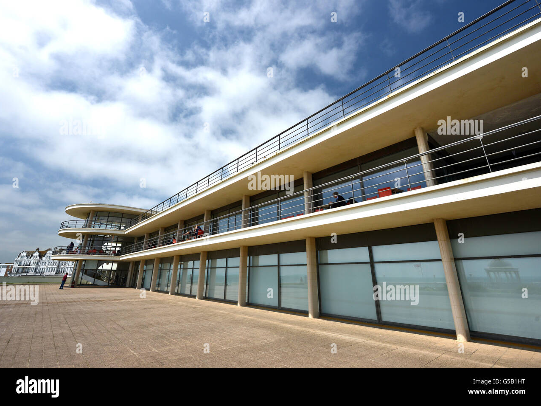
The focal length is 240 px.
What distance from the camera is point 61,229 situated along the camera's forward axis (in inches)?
1215

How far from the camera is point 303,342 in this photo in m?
6.25

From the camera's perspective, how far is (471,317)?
22.6 feet

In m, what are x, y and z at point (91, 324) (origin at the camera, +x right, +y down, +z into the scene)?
(-6.14, 4.15, 8.10)

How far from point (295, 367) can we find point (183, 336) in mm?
3741

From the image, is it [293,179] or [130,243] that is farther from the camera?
[130,243]

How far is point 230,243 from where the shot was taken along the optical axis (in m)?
14.1

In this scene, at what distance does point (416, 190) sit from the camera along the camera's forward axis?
6.72 meters

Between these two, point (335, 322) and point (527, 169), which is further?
point (335, 322)

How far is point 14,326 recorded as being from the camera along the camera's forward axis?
754 cm

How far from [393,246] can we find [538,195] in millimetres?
3980

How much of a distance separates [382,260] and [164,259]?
22.1m

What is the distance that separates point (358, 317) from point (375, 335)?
2.01 m

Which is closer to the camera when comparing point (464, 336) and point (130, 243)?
point (464, 336)

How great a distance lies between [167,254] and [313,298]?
15.8 meters

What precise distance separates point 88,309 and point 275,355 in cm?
1097

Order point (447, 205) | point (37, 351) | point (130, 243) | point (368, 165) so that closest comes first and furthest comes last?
point (37, 351), point (447, 205), point (368, 165), point (130, 243)

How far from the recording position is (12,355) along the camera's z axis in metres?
4.84

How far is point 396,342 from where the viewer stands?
6.30 m

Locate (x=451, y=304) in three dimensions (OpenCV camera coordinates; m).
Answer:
(5.26, 2.94, 6.85)

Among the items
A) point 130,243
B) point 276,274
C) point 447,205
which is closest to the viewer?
point 447,205

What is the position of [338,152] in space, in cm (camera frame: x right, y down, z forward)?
(304, -227, 1055)

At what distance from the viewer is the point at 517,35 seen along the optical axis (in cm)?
591
